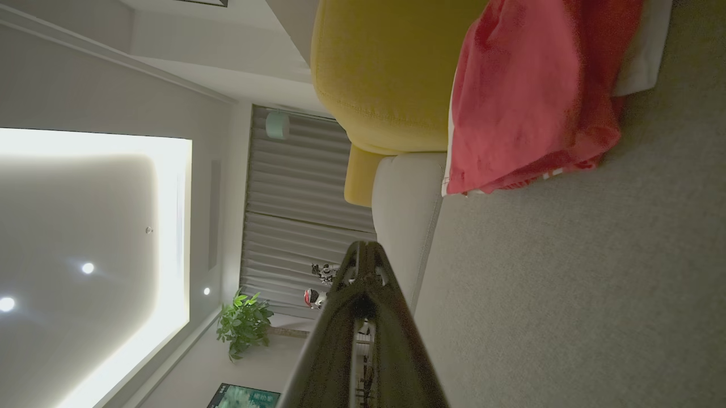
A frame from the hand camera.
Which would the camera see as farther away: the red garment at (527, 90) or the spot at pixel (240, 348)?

spot at pixel (240, 348)

